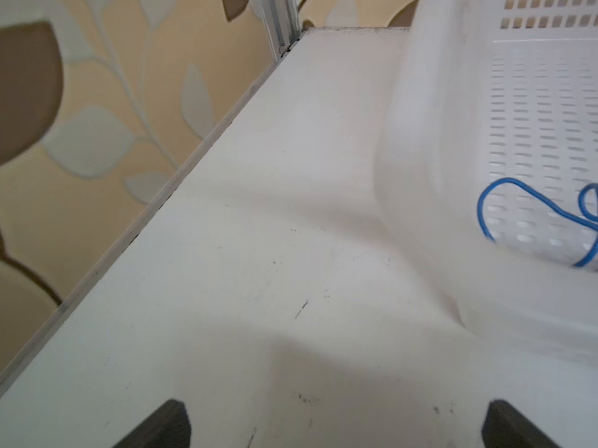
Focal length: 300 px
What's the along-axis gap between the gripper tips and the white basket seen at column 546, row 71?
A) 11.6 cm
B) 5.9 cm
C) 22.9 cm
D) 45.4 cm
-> C
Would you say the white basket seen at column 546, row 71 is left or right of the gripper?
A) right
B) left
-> A
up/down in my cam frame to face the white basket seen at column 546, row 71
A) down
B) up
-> B
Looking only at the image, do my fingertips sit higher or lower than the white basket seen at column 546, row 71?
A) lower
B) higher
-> A
